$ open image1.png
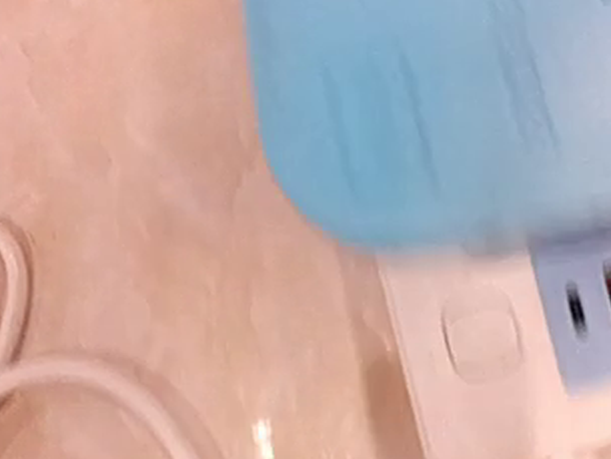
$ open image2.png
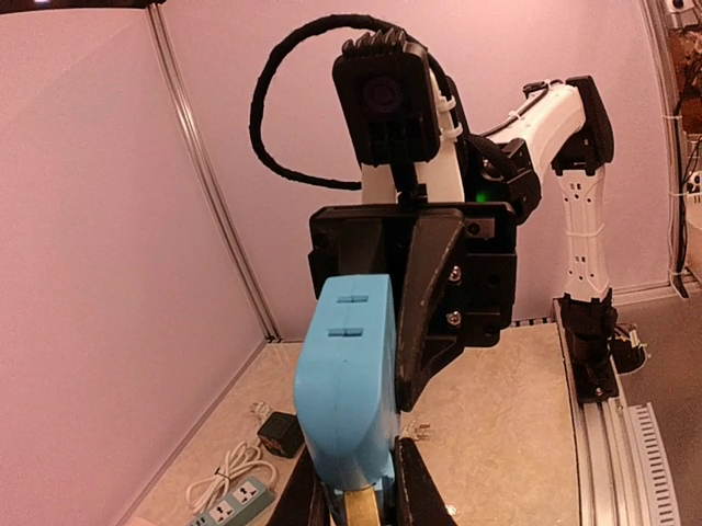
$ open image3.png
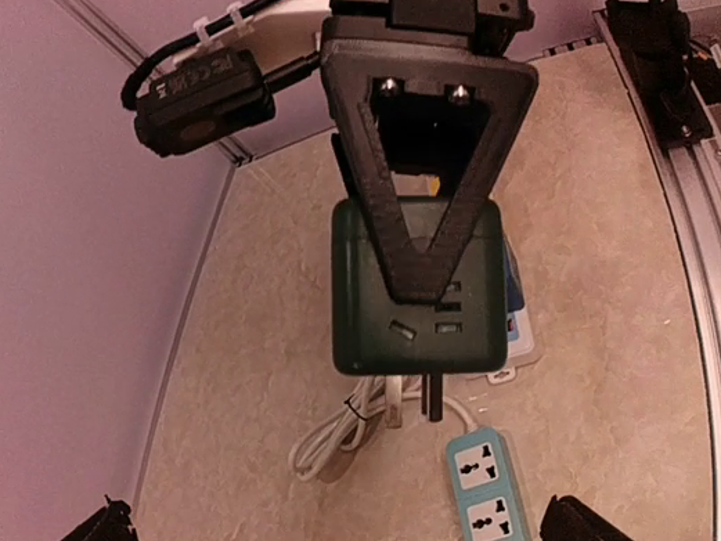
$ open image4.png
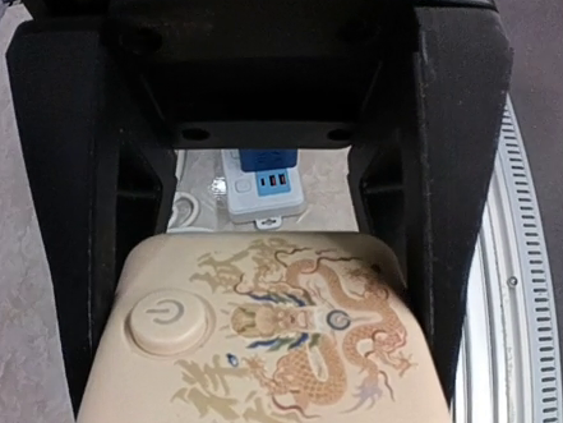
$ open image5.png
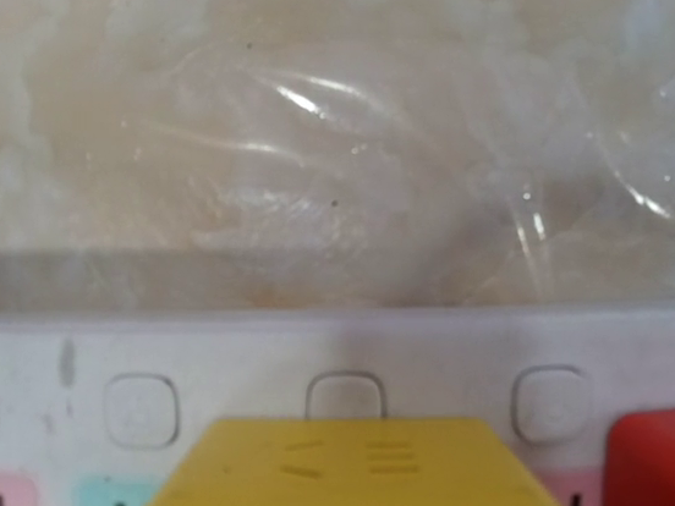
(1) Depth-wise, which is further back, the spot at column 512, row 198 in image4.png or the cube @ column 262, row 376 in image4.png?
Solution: the spot at column 512, row 198 in image4.png
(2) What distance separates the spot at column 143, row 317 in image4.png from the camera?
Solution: approximately 2.6 inches
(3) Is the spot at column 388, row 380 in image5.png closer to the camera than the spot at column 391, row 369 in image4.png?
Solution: no
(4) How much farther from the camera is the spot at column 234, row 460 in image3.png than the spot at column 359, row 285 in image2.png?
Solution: 18.3 inches
